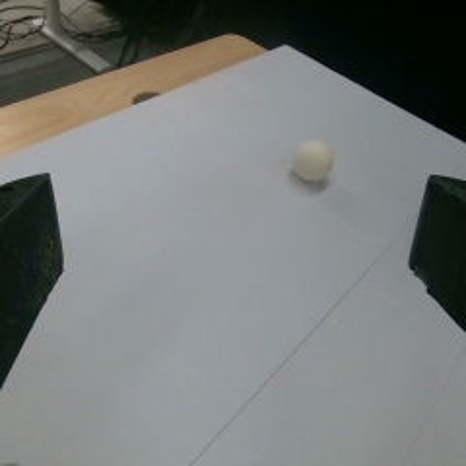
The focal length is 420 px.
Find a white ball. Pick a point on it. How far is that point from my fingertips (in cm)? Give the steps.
Where the fingertips would meet: pixel (227, 214), depth ≈ 10.8 cm
White ball: pixel (313, 158), depth ≈ 40.1 cm
Forward = object depth − fingertip depth = 40.1 − 10.8 = 29.3 cm
Right of the fingertips ≈ 9.5 cm
Down from the fingertips ≈ -6.7 cm
Total distance = √(forward² + right² + down²) = √(29.3² + 9.5² + (-6.7)²) = 31.5 cm
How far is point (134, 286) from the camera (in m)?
0.31
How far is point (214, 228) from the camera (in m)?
0.36
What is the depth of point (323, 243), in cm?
37.3
